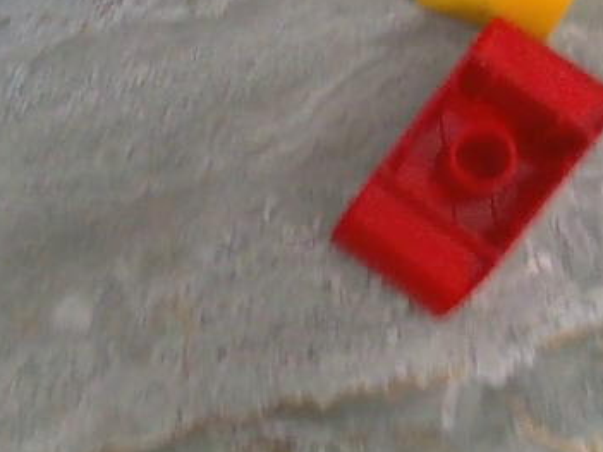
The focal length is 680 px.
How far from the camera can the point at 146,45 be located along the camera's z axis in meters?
0.172

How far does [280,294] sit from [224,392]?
1.10 inches

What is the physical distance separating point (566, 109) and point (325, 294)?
6.5cm

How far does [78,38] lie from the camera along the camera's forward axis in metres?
0.173

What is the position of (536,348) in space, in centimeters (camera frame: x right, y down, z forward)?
(5.4, 2.8, 16.3)

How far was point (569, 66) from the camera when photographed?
15.0 cm

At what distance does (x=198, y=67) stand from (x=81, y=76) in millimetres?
31

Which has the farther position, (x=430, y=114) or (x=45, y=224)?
(x=45, y=224)

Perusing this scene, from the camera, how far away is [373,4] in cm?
17.1

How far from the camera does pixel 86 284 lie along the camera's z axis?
167mm

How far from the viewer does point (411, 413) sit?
0.162 metres

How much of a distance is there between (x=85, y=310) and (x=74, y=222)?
0.023m

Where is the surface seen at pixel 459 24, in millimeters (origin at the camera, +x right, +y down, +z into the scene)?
(37, -48, 170)

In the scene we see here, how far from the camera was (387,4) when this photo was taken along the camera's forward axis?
17.1 cm

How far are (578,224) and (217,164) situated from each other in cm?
8.6

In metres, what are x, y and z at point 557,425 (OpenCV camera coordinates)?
(0.058, 0.046, 0.161)

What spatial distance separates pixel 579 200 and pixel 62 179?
0.413 ft

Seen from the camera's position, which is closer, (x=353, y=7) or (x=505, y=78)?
(x=505, y=78)

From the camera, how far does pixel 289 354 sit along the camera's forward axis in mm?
164

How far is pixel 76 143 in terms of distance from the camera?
0.171 meters
